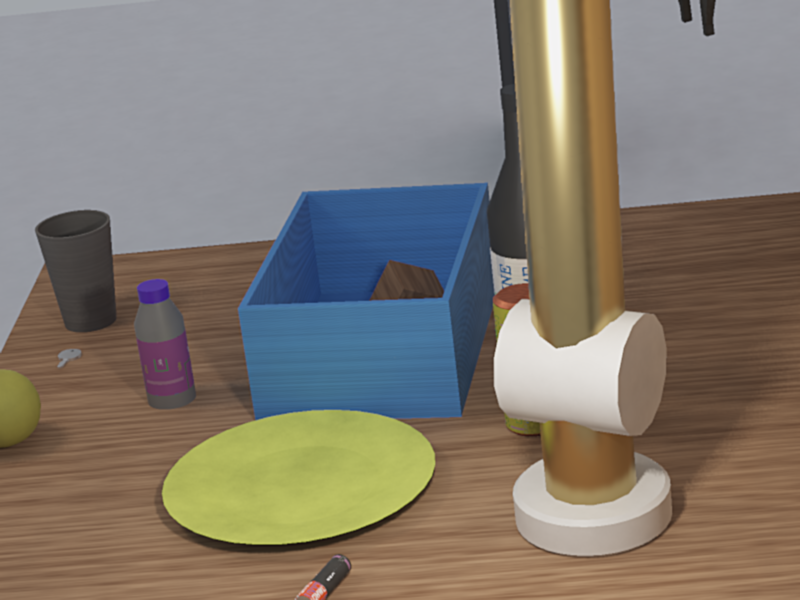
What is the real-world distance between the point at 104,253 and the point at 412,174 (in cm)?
263.6

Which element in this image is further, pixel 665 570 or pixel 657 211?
pixel 657 211

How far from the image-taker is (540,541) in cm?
170.9

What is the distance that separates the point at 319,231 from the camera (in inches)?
87.44

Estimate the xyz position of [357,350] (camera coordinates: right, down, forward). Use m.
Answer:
(-0.040, 0.047, 1.941)

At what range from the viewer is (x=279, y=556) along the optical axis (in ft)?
5.755

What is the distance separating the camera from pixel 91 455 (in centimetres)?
196.6

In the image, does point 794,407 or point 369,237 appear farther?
point 369,237

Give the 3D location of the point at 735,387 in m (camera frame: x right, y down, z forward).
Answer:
(0.314, 0.082, 1.945)

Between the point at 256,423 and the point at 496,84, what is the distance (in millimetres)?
3485

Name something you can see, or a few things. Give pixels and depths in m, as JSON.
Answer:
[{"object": "bottle", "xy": [163, 348], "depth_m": 2.012}, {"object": "key", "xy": [68, 356], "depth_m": 2.174}]

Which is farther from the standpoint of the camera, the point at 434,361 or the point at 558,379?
the point at 434,361

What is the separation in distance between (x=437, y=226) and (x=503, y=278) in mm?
291

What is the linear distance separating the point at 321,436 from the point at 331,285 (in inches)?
13.59

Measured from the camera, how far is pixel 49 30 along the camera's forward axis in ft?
20.766

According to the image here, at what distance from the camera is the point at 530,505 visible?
1.715 m

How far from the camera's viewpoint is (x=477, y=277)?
6.826 feet

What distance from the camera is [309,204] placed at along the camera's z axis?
7.250 feet
